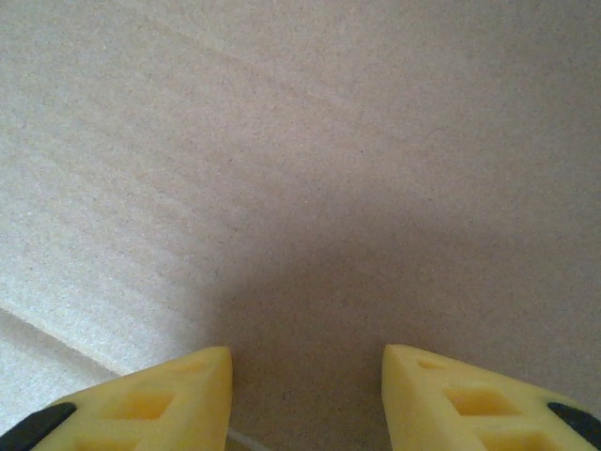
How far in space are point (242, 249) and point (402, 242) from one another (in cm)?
4.2

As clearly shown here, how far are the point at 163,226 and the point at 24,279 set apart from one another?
0.138ft

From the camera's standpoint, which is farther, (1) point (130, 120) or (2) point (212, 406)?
(1) point (130, 120)

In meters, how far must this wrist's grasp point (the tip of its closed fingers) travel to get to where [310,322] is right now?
0.011

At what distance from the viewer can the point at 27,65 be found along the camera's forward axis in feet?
0.346

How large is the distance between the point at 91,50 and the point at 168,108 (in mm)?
29

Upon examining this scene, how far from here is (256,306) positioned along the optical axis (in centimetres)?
9.7

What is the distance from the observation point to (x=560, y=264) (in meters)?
0.093

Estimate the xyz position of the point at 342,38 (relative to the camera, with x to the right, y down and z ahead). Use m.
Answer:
(0.011, -0.052, 0.100)

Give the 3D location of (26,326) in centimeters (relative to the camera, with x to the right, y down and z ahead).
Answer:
(-7.5, 2.7, 10.1)

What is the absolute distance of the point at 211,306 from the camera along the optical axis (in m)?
0.098

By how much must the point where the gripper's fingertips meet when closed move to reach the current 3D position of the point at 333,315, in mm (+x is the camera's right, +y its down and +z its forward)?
(7, -12, 3)

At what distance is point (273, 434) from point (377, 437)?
2.6 centimetres

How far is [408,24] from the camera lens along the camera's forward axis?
100mm

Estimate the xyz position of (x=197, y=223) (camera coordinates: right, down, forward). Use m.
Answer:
(-0.028, -0.002, 0.100)

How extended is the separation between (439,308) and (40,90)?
0.411 ft

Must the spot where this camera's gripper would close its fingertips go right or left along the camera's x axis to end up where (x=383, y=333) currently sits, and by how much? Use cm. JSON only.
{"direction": "right", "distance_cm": 1.9}

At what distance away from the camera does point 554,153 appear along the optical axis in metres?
0.095

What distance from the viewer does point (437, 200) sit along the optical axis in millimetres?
96

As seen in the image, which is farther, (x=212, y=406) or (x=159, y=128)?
(x=159, y=128)

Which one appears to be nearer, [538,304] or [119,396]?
[119,396]

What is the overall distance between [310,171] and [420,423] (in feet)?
0.206

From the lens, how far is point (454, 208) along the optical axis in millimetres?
96

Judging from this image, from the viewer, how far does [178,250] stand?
99 millimetres
